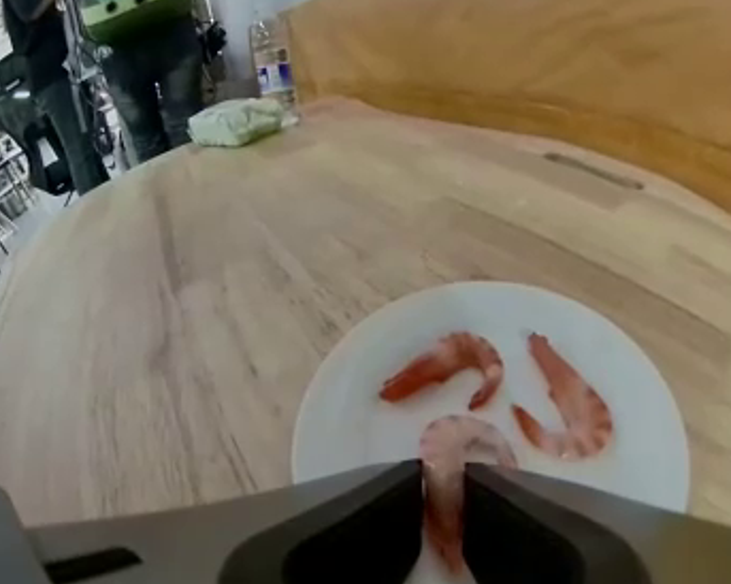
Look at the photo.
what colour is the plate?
white
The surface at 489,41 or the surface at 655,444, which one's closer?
the surface at 655,444
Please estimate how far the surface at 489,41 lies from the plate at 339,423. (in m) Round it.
0.54 m
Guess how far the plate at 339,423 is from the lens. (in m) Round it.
0.14 m
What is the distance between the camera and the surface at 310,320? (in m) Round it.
0.19 m
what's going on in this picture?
a gripper is holding a shrimp over a round plate with two more shrimp on it, on a wooden table with people standing in the background.
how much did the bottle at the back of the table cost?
can't tell from the photo
